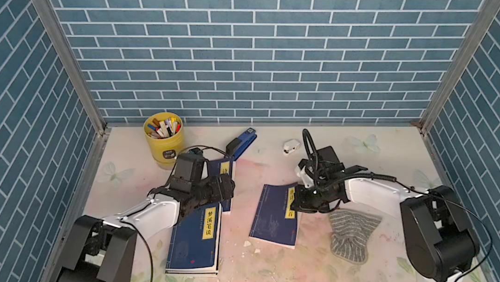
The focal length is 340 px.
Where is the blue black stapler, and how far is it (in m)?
(237, 146), 1.122 m
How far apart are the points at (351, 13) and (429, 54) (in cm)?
30.1
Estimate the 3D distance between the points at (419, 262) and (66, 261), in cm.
53.5
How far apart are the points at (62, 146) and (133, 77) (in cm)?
30.5
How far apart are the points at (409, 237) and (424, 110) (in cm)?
84.3
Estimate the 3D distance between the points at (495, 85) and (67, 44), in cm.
121.7
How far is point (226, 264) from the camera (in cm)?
90.8
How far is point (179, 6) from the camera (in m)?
0.935
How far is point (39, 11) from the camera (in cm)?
90.8
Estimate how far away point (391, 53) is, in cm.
105.0
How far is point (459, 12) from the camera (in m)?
0.955
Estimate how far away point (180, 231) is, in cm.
92.4
